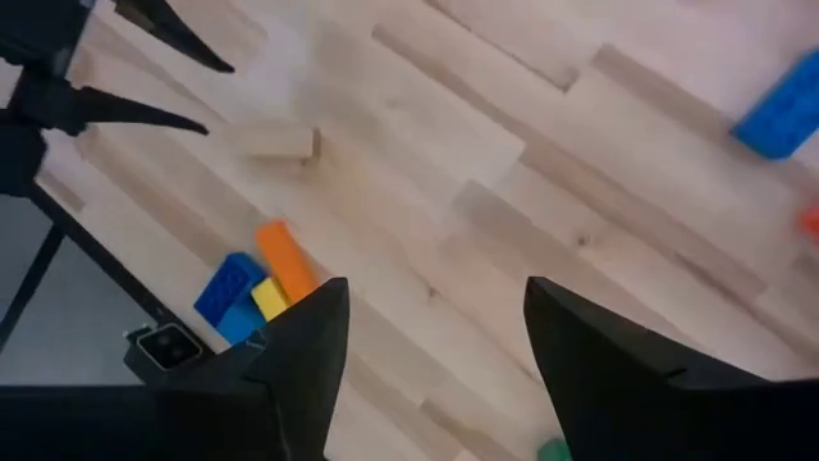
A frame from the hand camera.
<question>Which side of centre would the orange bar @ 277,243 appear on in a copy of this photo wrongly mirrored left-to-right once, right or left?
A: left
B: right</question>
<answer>B</answer>
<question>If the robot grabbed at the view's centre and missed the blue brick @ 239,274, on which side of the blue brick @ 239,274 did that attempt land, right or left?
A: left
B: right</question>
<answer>B</answer>
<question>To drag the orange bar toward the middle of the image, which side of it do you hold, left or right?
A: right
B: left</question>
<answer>A</answer>
